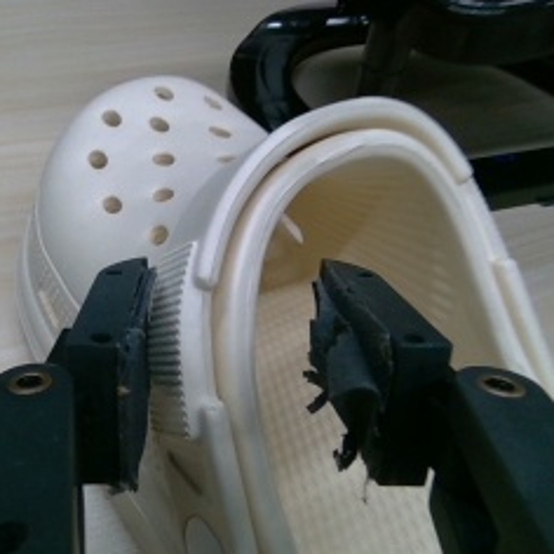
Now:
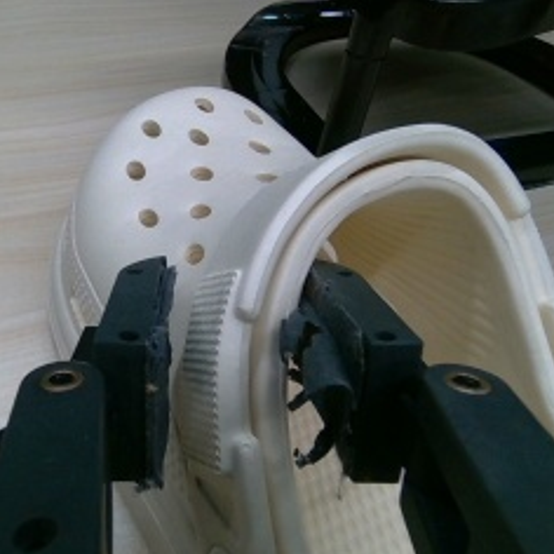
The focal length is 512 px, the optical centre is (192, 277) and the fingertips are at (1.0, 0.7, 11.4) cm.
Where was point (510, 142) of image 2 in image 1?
[529, 154]
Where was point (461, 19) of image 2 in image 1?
[482, 32]
